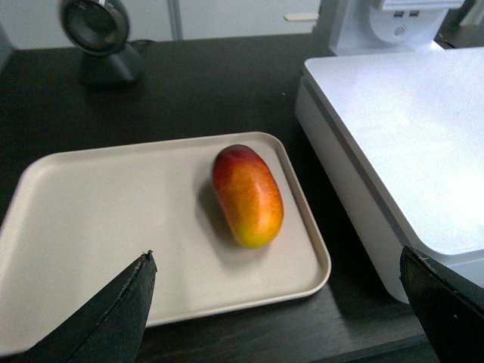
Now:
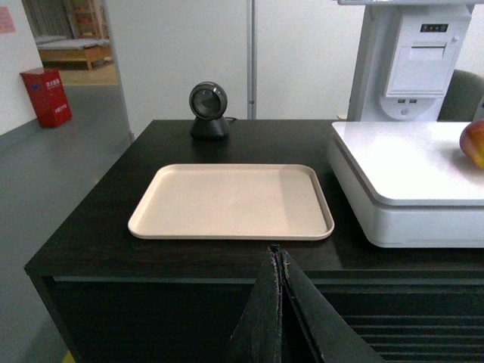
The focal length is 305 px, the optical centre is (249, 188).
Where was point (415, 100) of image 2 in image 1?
[417, 13]
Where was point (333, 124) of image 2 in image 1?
[308, 63]
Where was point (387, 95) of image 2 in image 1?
[384, 7]
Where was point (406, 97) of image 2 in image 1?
[406, 9]
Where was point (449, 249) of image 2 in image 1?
out of view
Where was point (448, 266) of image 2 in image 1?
out of view
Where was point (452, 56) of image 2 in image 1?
out of view
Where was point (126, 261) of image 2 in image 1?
out of view
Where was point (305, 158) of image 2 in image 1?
[262, 112]
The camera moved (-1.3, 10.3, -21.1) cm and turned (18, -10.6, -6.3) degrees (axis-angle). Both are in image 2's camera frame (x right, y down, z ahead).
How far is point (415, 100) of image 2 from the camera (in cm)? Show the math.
Same point in image 1: (417, 13)
Lens distortion: small
Without the rotation = (417, 13) rotated by (-18, 10.6, 6.3) degrees = (488, 132)
Parallax in x = 488 - 415 = 73 px
Pixels from centre = 488 - 249 = 239 px
Depth = (focal length * move right - pixels from centre * move ahead) / parallax = (305 * (-1.3) - 239 * (-21.1)) / 73 = (-396.5 - (-5042.9)) / 73 = 4646.4 / 73 = 63.6 cm
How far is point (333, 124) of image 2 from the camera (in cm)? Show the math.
Same point in image 1: (308, 63)
Lens distortion: small
Without the rotation = (308, 63) rotated by (-18, 10.6, 6.3) degrees = (371, 171)
Parallax in y = 171 - 124 = 47 px
Pixels from centre = 171 - 188 = -17 px
Depth = (focal length * move down - pixels from centre * move ahead) / parallax = (305 * 10.3 - (-17) * (-21.1)) / 47 = (3141.5 - 358.7) / 47 = 2782.8 / 47 = 59.2 cm
